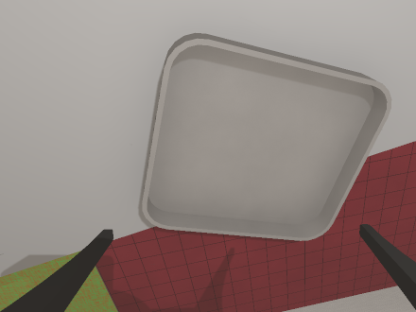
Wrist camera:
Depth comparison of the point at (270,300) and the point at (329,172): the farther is the point at (270,300).
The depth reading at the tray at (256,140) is 259 millimetres.
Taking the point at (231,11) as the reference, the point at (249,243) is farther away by 109 millimetres.
